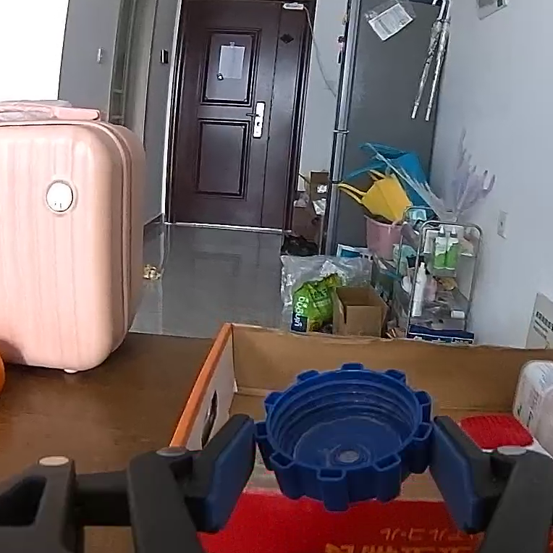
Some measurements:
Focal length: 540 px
Does a 0.1m opening suffice to grasp the blue cap at (x=340, y=438) across its width? Write 1 for yes and 0 for no. 1
Depth estimate for the blue cap at (x=340, y=438), please. 0.16m
What distance separates the cardboard box at (x=360, y=310) from the camera? 2.28m
